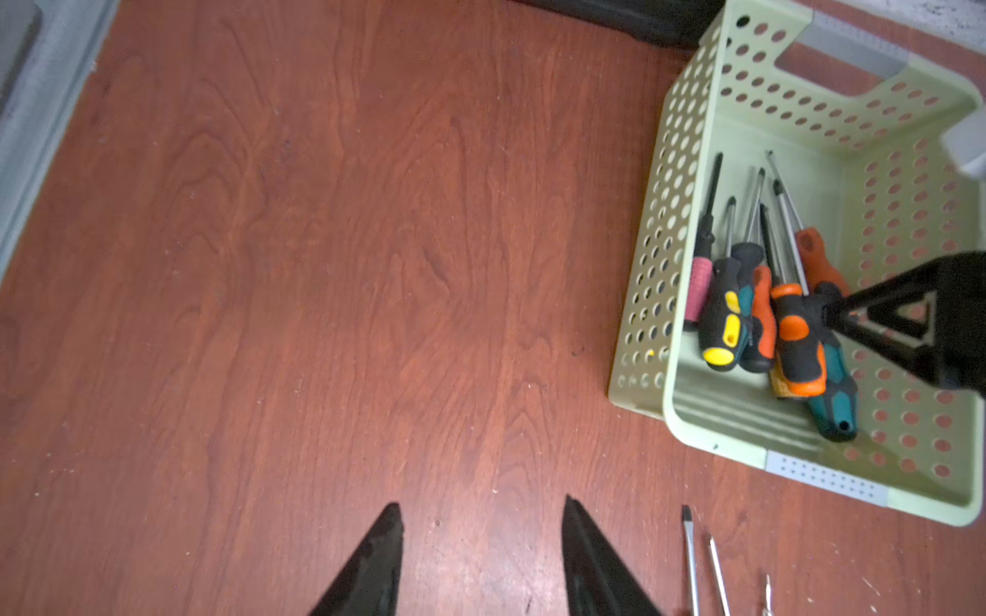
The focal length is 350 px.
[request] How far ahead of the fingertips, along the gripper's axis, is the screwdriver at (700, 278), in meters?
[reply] 0.191m
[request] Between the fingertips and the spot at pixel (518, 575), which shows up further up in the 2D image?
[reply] the fingertips
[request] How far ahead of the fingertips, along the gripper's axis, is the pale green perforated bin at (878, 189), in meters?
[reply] 0.257m
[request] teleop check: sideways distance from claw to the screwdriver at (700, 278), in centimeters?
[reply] 16.8cm to the right
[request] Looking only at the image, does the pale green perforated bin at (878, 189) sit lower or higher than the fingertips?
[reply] higher
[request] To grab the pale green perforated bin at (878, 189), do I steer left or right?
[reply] right
